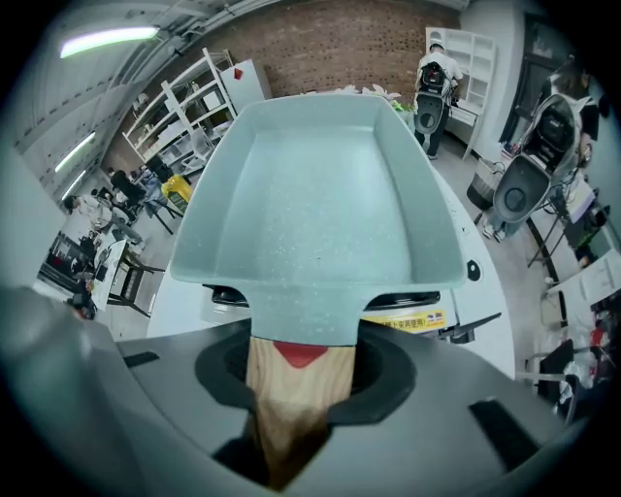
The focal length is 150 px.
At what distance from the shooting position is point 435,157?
1.485 metres

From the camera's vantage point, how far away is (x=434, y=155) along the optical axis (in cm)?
147.8

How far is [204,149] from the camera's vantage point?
205.7cm
